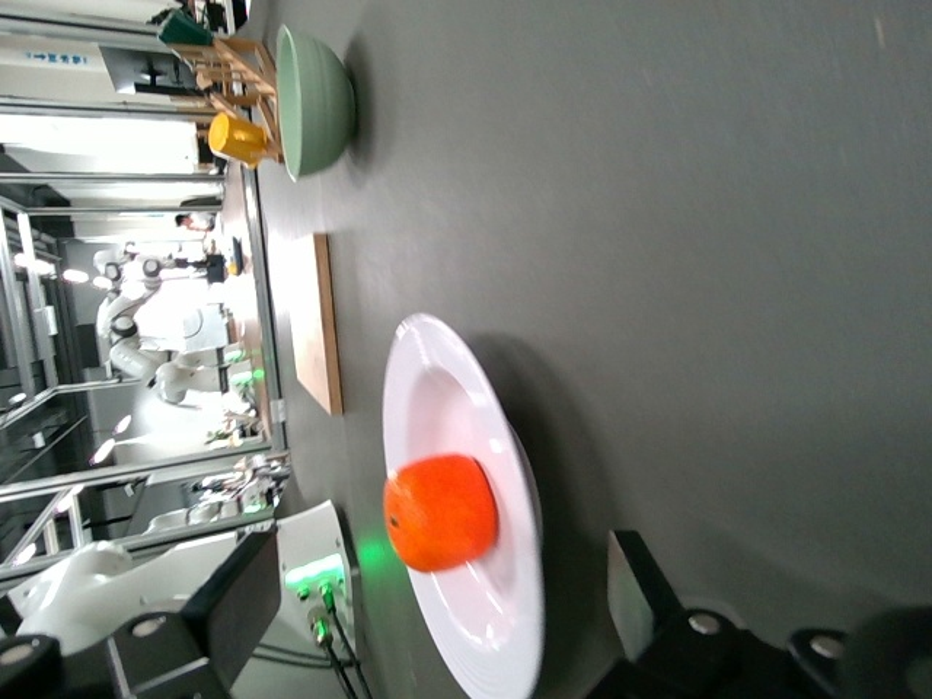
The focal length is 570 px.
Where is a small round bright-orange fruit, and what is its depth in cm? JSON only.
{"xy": [441, 516], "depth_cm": 30.4}
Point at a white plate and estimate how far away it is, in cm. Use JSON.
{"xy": [484, 605], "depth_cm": 32.2}
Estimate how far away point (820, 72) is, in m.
0.138
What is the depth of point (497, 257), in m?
0.300
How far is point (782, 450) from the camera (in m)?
0.158
